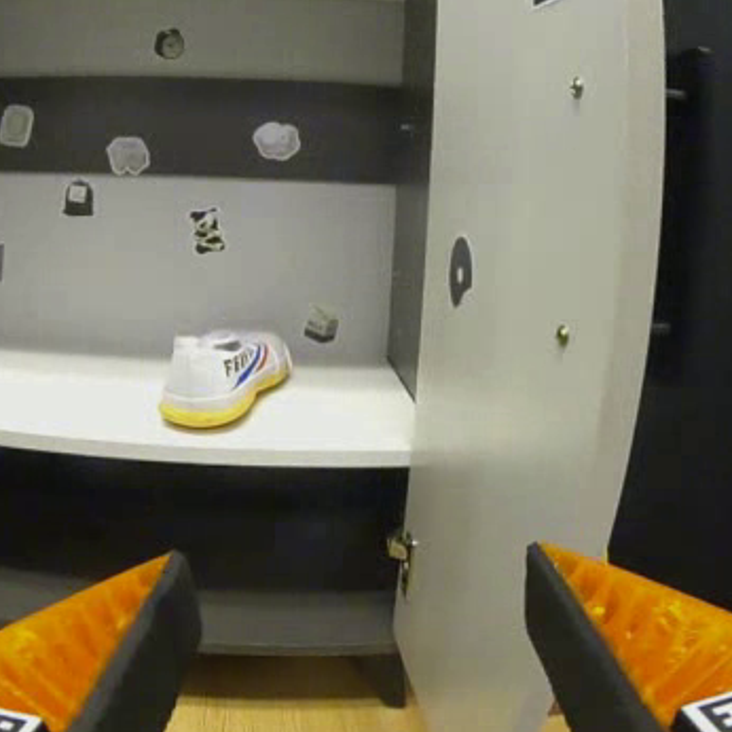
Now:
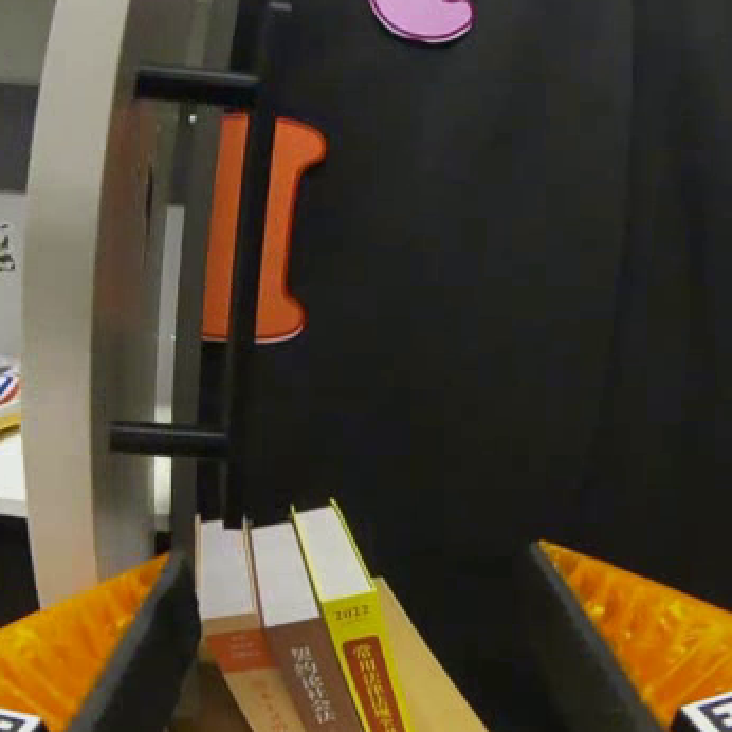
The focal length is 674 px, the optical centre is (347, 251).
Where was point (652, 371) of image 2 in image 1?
out of view
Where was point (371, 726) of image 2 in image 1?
hidden
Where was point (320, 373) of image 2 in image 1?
hidden
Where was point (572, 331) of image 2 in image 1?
[704, 289]
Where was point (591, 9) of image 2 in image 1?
out of view
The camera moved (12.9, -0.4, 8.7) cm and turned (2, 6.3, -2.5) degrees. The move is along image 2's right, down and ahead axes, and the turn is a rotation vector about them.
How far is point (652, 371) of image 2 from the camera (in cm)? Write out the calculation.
Match in image 1: out of view, so can't triangulate
Estimated depth ≈ 92.8 cm
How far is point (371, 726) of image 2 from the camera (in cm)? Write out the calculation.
Match in image 1: hidden, so can't triangulate
Estimated depth ≈ 38.8 cm
